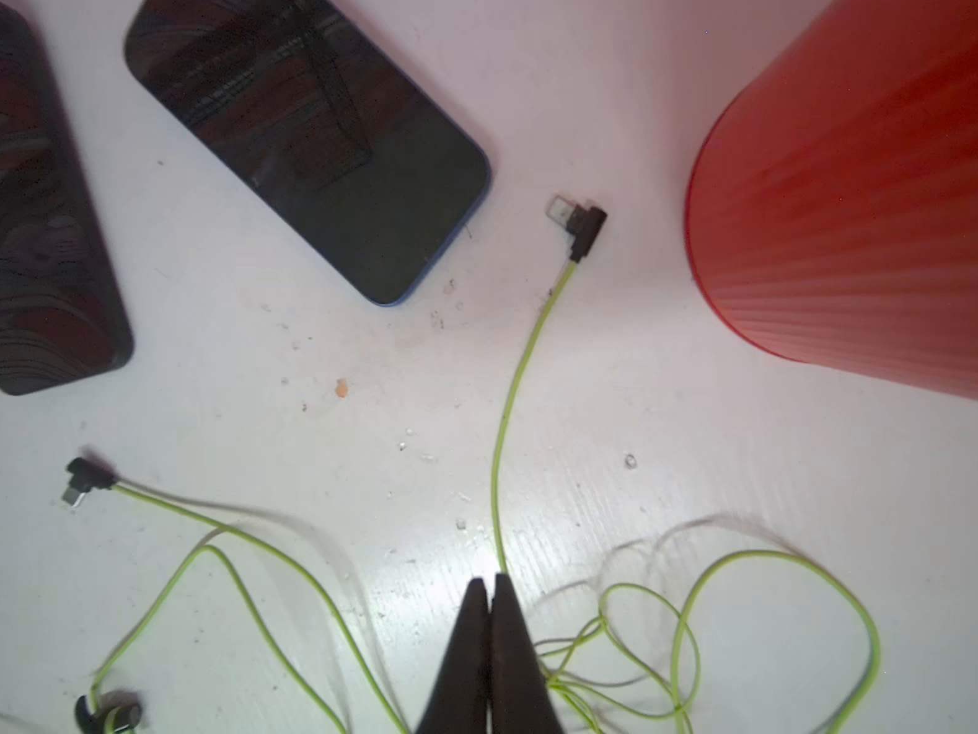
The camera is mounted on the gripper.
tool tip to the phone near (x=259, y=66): 20 cm
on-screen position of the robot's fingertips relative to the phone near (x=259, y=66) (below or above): below
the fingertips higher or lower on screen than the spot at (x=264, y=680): higher
